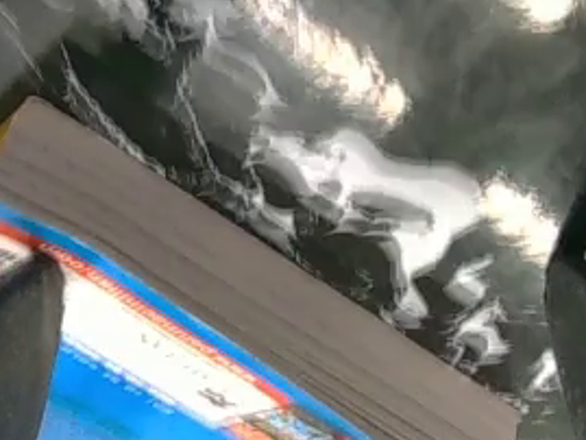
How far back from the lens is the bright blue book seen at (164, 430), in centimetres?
~19.3 centimetres
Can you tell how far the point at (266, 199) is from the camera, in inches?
~6.0 inches
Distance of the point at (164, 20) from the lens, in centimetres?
~12.2 centimetres
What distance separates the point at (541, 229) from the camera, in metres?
~0.142 metres
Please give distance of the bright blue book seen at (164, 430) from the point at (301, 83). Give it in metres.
~0.099 metres
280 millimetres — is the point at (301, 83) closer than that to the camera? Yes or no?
yes
